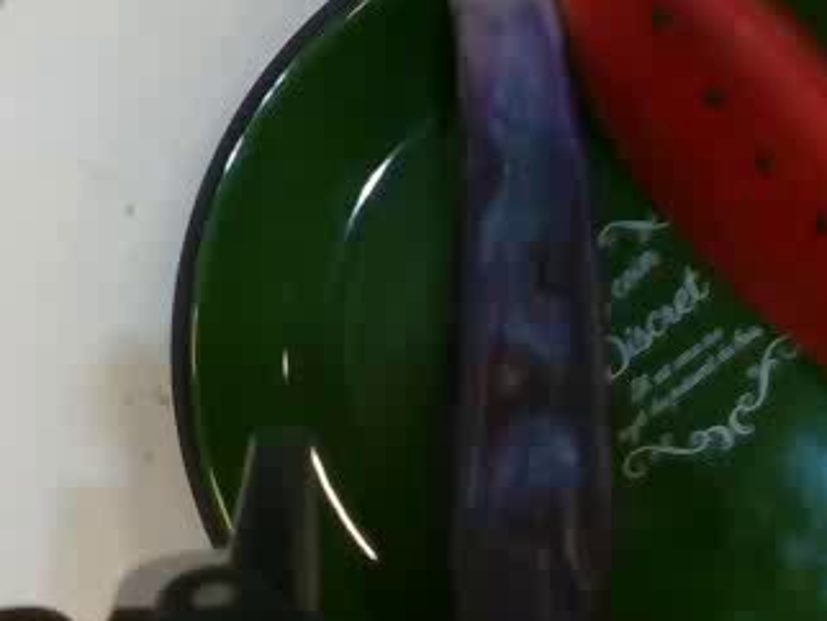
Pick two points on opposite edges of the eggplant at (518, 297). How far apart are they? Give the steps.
Physical span ≈ 3.2 cm
Edge pixels: (458, 297), (597, 297)
Apparent span = 597 - 458 = 139 px
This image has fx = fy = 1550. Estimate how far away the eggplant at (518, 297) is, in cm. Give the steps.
Depth = focal length × physical span / apparent span = 1550 × 3.2 / 139 = 35.7 cm
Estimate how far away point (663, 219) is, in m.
0.400
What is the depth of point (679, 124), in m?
0.366
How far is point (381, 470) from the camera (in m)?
0.397
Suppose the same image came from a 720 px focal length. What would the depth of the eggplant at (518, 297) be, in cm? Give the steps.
Depth = focal length × physical span / apparent span = 720 × 3.2 / 139 = 16.6 cm
